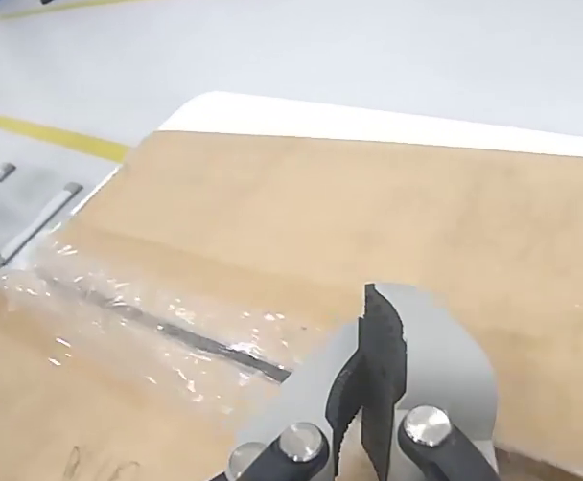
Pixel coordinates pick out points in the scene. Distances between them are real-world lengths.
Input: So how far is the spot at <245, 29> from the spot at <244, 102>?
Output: around 208 centimeters
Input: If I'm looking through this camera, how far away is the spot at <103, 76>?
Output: around 292 centimeters
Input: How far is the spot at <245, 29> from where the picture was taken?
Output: around 257 centimeters
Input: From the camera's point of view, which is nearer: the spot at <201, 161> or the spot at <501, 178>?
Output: the spot at <501, 178>
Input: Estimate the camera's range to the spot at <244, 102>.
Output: around 68 centimeters
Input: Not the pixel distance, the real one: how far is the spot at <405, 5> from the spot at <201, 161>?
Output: around 211 centimeters
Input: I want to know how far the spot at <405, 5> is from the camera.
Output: around 208 centimeters
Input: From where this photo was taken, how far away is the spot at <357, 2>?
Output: around 227 centimeters
